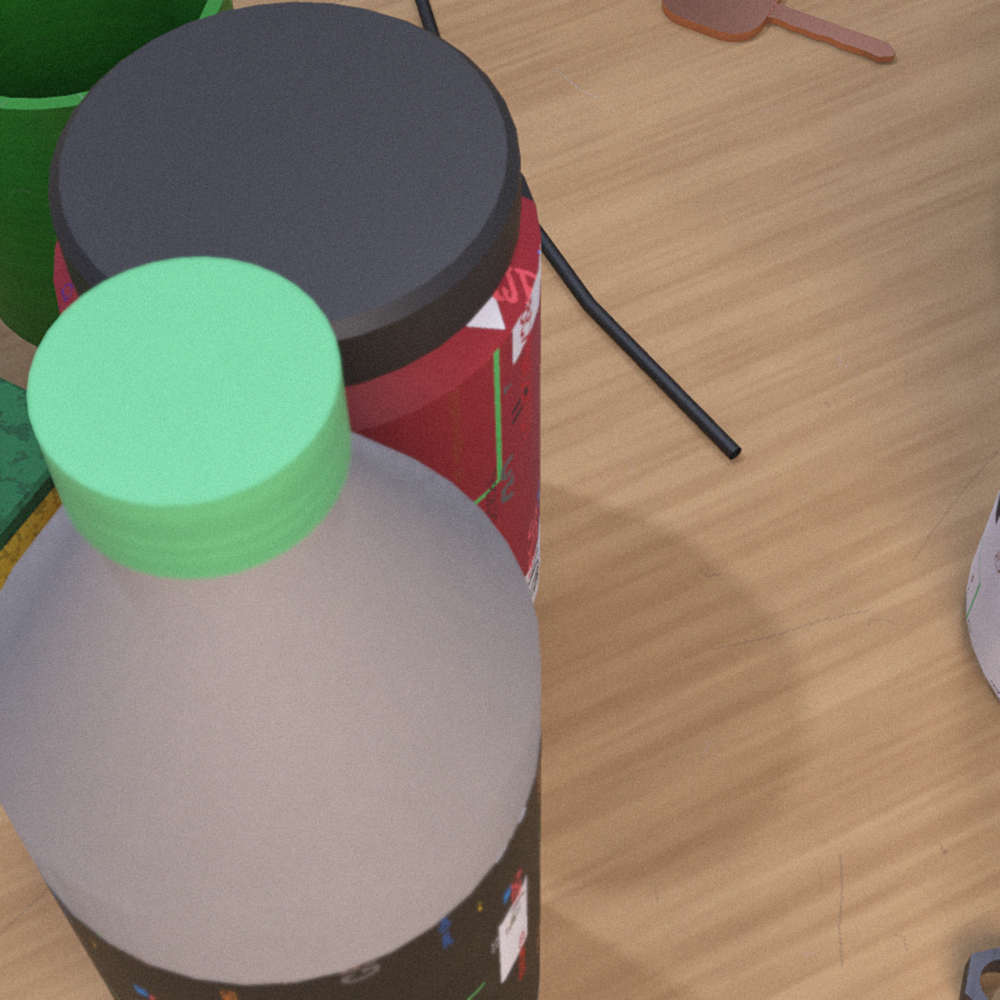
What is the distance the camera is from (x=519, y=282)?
11.19 inches

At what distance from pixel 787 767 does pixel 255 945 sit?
16.8 cm

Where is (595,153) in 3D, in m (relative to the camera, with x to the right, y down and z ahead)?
(0.023, -0.084, 0.445)

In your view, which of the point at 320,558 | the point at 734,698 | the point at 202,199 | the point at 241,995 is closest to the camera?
the point at 320,558

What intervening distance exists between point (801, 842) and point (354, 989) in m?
0.14

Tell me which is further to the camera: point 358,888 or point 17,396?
point 17,396

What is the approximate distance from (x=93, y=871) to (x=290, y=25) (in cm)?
14.6

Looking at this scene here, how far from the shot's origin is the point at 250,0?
1.565 feet

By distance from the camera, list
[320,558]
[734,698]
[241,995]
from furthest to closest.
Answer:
[734,698] → [241,995] → [320,558]

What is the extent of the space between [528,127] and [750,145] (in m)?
0.06

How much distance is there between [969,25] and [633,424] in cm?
15.5

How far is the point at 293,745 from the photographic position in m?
0.19

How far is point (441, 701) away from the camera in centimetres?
20.3

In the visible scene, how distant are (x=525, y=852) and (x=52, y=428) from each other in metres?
0.10

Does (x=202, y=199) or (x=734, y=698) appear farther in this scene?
(x=734, y=698)

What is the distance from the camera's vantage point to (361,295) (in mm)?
260

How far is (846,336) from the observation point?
41.2 centimetres

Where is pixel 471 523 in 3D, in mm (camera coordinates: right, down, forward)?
(-3, 3, 222)

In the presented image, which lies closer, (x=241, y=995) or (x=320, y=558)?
(x=320, y=558)

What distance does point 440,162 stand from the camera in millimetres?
274

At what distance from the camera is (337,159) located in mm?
275

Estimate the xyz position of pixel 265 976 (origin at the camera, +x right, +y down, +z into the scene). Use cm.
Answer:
(-2.8, 5.6, 21.6)

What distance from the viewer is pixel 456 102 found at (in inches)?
11.06
